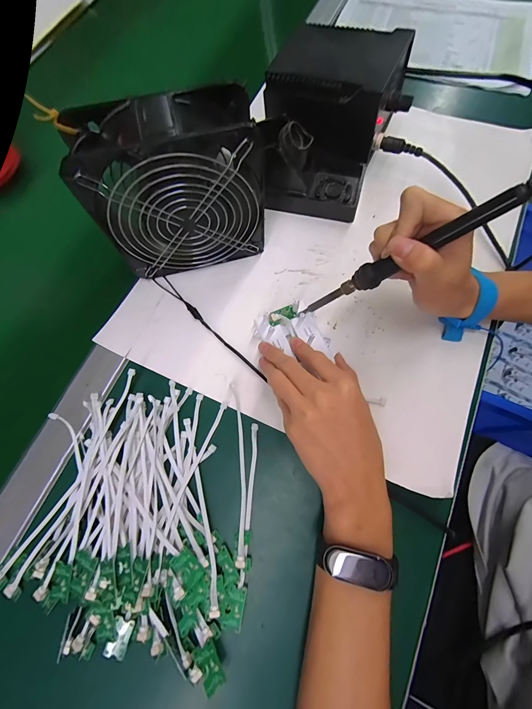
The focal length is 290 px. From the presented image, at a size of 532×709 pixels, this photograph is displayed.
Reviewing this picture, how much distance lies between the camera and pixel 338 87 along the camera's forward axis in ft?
1.017

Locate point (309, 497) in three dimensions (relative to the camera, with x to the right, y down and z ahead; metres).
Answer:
(0.040, 0.133, 0.268)

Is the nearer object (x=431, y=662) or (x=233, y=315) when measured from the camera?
(x=233, y=315)

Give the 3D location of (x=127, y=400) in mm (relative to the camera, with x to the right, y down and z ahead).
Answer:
(-144, 48, 300)

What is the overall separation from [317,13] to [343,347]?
1.130 meters

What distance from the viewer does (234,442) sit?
0.946ft

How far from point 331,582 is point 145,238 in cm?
32.3

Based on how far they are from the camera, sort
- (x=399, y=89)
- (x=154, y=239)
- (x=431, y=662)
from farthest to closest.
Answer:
(x=431, y=662), (x=399, y=89), (x=154, y=239)

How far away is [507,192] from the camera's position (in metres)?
0.186

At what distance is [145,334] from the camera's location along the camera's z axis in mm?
325

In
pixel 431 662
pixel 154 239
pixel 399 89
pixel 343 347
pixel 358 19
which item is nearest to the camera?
pixel 154 239

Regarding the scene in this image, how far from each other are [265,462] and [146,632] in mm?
158

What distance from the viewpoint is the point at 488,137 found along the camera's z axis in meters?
0.389

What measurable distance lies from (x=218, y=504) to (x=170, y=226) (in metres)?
0.265

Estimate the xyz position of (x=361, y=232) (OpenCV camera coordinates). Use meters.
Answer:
(0.117, -0.149, 0.353)

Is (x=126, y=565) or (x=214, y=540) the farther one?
(x=214, y=540)

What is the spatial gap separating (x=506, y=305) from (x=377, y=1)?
0.570m

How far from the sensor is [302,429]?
23.3 centimetres

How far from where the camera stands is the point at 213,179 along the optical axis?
23.8cm

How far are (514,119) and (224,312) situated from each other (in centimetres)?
48.0

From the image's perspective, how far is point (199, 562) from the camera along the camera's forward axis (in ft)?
0.793

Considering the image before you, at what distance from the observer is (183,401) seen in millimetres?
294

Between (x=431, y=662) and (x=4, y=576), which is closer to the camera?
(x=4, y=576)
